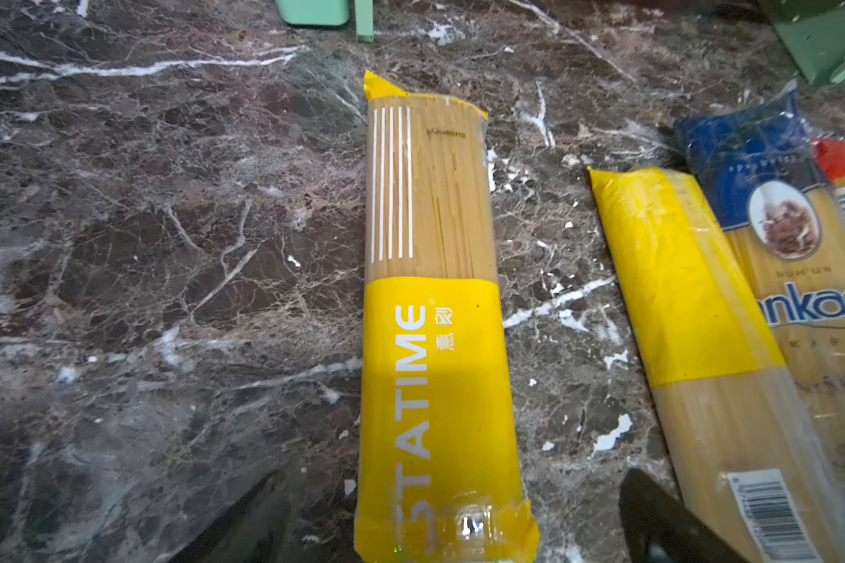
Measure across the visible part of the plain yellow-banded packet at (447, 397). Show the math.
Physical size ≈ 25.3 cm
Edge pixels: (447, 96), (447, 562)
Size in the image = 562 - 96 = 466 px
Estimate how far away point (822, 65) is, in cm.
37.5
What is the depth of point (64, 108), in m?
0.218
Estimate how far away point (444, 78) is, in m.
0.286
